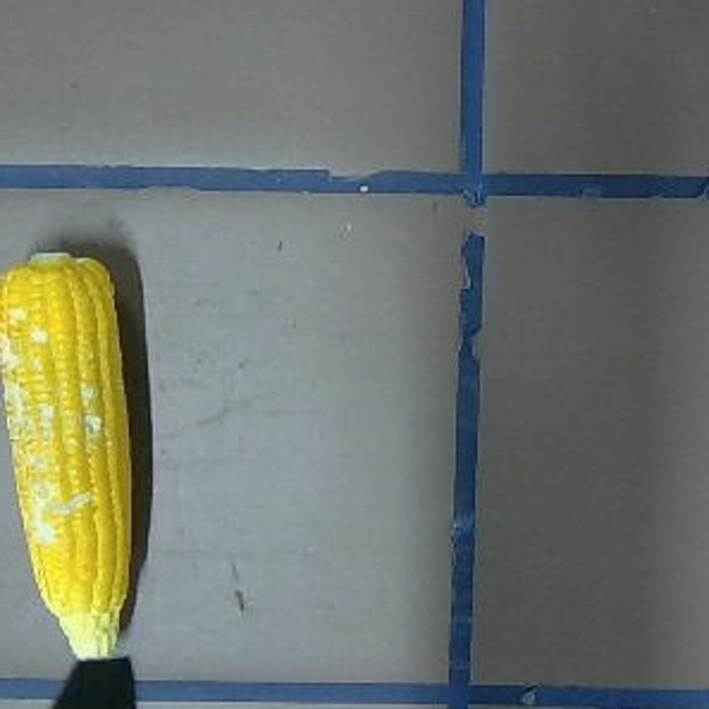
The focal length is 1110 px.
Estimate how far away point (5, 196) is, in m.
0.486
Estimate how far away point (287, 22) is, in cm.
47.5
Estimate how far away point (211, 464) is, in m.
0.503
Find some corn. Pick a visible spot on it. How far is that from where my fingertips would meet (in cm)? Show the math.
Where the fingertips would meet: at (464, 680), depth ≈ 16.0 cm
Corn: at (56, 316), depth ≈ 45.0 cm
Forward = object depth - fingertip depth = 45.0 - 16.0 = 29.0 cm
Right of the fingertips ≈ -14.3 cm
Down from the fingertips ≈ -4.4 cm
Total distance = sqrt(forward^2 + right^2 + down^2) = sqrt(29.0^2 + (-14.3)^2 + (-4.4)^2) = 32.6 cm
